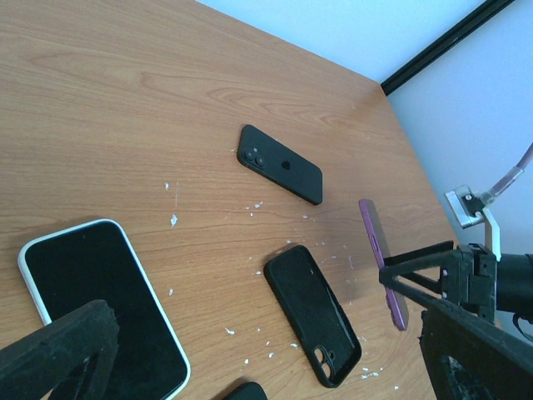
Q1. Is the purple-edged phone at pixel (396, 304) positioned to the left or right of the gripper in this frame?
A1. right

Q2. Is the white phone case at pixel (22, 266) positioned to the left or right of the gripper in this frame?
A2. left

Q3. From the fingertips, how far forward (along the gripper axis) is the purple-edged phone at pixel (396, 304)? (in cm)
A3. 19.2 cm

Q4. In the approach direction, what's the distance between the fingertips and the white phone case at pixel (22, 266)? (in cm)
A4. 11.1 cm

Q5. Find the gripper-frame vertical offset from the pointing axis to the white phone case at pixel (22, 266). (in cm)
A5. down: 6.4 cm

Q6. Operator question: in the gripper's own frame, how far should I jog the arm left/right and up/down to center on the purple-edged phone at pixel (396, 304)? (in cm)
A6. right: 13.5 cm and down: 16.8 cm

